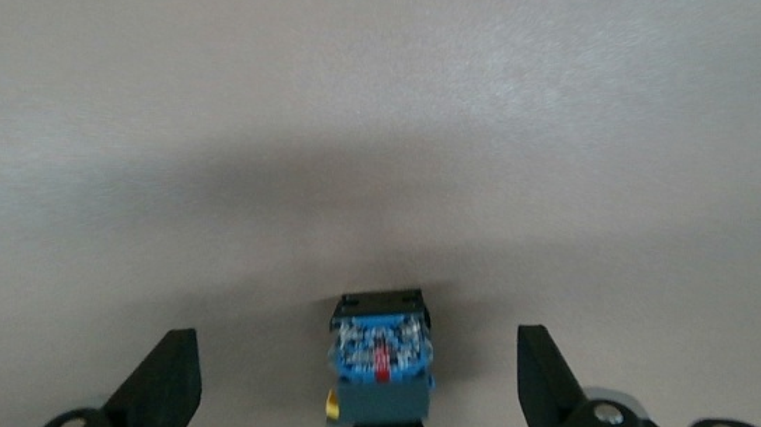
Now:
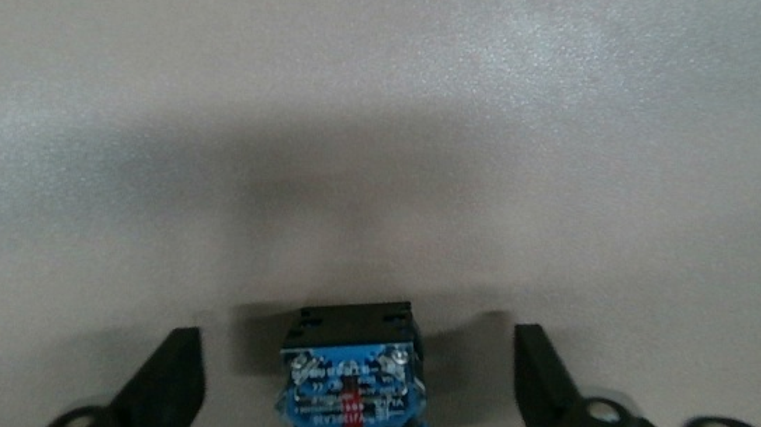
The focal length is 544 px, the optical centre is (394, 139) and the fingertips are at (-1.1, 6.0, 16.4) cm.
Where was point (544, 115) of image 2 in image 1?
[548, 132]
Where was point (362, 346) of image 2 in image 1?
[388, 316]
